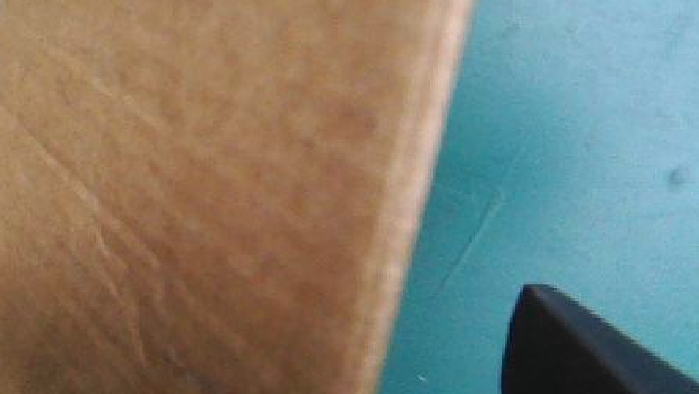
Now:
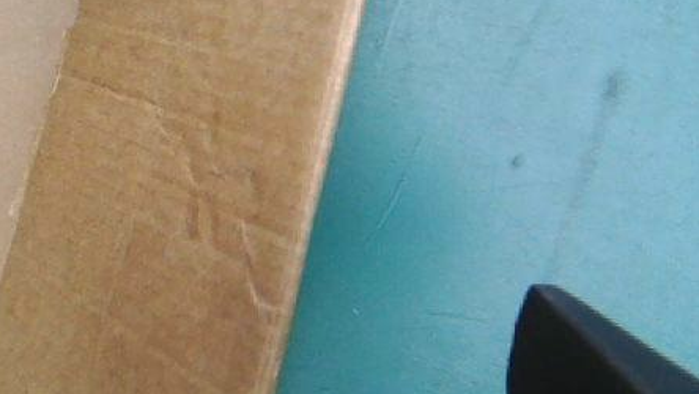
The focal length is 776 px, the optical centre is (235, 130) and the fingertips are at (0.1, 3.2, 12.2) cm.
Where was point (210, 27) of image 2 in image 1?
[157, 79]
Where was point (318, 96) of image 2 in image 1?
[347, 297]
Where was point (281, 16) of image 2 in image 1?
[271, 93]
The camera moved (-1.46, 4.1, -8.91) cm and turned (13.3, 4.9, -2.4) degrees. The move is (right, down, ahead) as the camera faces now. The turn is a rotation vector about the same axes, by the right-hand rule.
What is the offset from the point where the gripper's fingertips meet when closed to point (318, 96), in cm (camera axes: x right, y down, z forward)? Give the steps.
In image 1: (347, 297)
Lens distortion: small
With the camera's turn undone = (347, 297) rotated by (-13.3, -4.9, 2.4) degrees = (275, 500)
Disparity in y = 500 - 96 = 404 px
Pixels from centre = 500 - 130 = 370 px
Depth = (focal length * move down - pixels from centre * move ahead) / disparity = (776 * 4.1 - 370 * (-8.91)) / 404 = (3181.6 - (-3296.7)) / 404 = 6478.3 / 404 = 16.0 cm
Right of the camera = (x - centre x) * depth / focal length = (318 - 235) * 16.0 / 776 = 1.7 cm
Down from the camera = (y - centre y) * depth / focal length = (96 - 130) * 16.0 / 776 = -0.7 cm
Offset = (right, down, depth) - fingertips = (1.7, -0.7, 16.0) - (0.1, 3.2, 12.2) = (1.6, -3.9, 3.8) cm
Between the fingers? no
